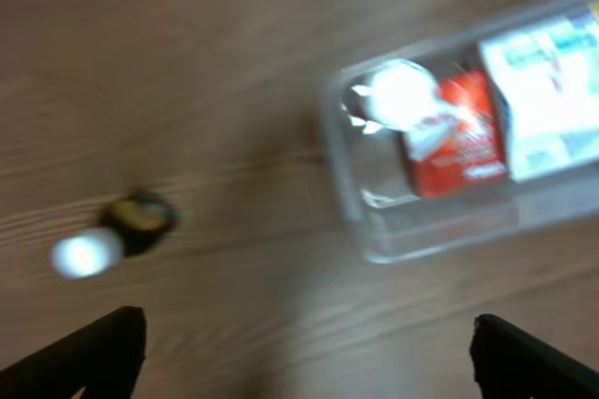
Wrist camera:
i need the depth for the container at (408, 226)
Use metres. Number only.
0.344
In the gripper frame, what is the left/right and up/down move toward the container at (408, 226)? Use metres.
0.097 right / 0.101 down
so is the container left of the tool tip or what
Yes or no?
no
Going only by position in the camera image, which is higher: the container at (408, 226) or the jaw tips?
the container at (408, 226)
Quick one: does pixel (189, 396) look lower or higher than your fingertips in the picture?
lower
